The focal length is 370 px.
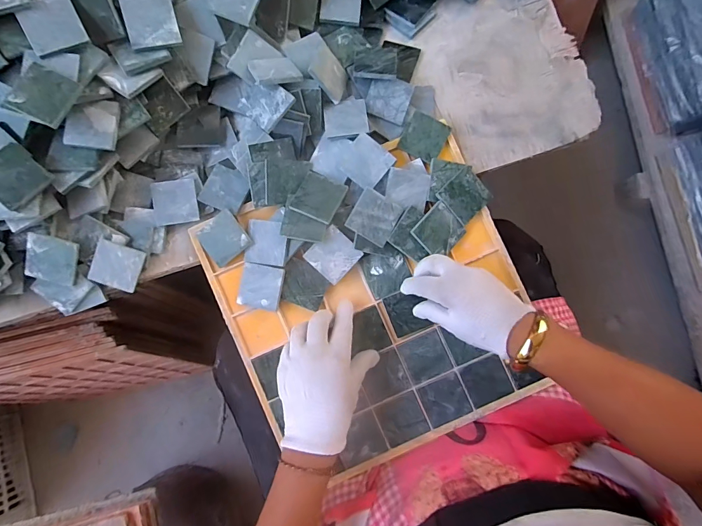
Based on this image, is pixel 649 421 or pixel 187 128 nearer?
pixel 649 421

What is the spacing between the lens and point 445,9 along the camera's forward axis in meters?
0.478

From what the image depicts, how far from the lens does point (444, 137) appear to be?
0.432m

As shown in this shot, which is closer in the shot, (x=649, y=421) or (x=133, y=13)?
(x=649, y=421)

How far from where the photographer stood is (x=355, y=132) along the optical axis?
0.413 m

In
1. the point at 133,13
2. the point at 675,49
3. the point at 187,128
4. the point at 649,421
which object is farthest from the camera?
the point at 675,49

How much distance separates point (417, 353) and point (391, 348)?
0.098 ft

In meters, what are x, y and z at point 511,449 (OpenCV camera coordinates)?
(0.159, 0.186, 0.368)

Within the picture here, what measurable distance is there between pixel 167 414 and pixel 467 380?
30.54 inches

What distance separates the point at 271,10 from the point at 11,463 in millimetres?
1072

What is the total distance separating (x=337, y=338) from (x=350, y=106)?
0.870 feet

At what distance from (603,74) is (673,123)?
0.236 m

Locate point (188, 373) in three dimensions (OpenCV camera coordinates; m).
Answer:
(-0.390, 0.265, 0.886)

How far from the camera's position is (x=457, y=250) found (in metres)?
0.428

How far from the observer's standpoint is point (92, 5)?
0.375 m

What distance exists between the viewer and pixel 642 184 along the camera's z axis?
0.882 meters

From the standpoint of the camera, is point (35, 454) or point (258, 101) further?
point (35, 454)

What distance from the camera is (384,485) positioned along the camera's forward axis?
388 millimetres

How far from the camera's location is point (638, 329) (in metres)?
0.844

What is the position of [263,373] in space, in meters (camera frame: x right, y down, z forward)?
(-0.101, 0.128, 0.427)

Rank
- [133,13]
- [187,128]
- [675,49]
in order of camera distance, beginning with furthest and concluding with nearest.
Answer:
1. [675,49]
2. [187,128]
3. [133,13]

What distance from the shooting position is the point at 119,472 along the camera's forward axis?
2.867 feet

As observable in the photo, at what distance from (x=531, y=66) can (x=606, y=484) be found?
0.470 meters
